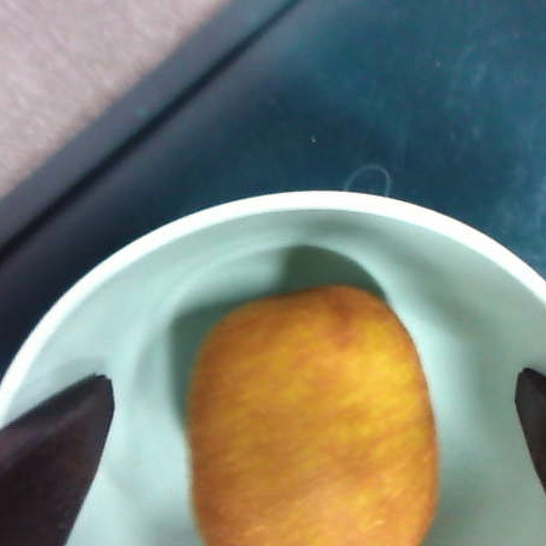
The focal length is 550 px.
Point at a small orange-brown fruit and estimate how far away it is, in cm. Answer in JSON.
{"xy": [312, 424], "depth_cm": 11.2}
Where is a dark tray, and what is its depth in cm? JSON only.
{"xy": [515, 97], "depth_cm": 16.2}
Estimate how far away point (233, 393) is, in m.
0.12
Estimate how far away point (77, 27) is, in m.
0.16
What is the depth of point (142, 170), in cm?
15.6
